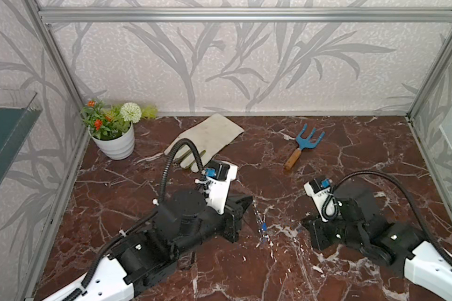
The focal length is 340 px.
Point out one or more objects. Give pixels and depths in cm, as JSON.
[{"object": "white flower pot", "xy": [121, 147], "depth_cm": 105.9}, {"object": "artificial green plant with flowers", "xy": [101, 125], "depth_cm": 99.5}]
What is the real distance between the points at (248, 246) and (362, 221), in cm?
39.2
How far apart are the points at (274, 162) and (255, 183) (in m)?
0.108
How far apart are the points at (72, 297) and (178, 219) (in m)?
0.170
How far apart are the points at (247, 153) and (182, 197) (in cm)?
61.3
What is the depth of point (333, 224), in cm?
70.2
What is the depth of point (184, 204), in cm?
53.2
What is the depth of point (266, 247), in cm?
92.6
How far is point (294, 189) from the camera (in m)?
1.044
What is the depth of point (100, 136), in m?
1.021
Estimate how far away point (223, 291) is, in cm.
85.1
